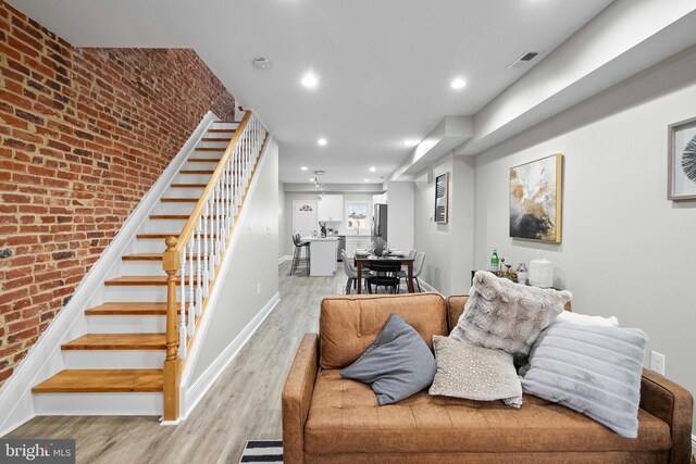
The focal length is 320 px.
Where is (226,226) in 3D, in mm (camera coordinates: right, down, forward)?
(-1201, -54, 3205)

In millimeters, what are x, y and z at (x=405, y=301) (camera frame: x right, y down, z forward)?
(344, 419, 1949)

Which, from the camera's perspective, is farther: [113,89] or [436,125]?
[436,125]

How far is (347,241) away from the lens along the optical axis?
10688 mm

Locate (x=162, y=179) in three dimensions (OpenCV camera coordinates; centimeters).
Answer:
(-215, -61, 375)

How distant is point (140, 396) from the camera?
2164mm

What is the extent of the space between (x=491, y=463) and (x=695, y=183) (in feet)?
5.94

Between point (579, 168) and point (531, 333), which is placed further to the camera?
point (579, 168)

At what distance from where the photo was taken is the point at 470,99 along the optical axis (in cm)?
352

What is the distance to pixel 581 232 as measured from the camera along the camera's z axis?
2.63 metres

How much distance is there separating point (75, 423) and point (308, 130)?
4.00m

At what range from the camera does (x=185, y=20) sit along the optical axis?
2.15 metres

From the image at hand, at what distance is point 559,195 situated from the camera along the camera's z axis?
2863 mm

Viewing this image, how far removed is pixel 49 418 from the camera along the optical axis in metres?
2.10

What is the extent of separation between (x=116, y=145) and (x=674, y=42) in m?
4.11

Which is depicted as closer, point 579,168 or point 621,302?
point 621,302

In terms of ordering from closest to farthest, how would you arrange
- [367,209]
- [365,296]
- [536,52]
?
1. [365,296]
2. [536,52]
3. [367,209]

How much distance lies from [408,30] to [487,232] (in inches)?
112

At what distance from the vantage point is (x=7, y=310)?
1.97m

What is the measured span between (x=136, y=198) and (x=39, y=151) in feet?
3.82

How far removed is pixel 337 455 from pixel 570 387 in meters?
1.07

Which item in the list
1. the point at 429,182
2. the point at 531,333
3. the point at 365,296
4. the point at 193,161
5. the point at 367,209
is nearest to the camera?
the point at 531,333

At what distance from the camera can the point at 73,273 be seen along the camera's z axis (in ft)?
8.24
